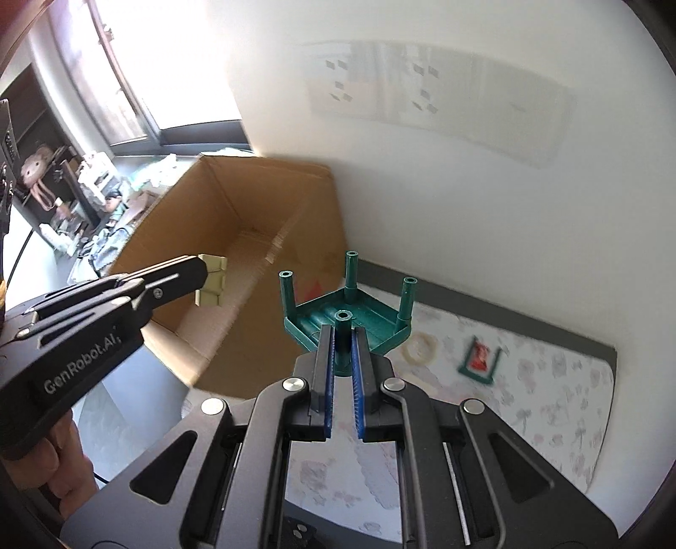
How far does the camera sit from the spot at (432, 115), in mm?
205
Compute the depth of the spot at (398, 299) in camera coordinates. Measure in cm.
41.6
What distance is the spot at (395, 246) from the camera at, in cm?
39.1
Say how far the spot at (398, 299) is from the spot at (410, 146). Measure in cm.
24.7
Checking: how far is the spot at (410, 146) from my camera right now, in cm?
24.6
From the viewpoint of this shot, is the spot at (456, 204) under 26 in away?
yes
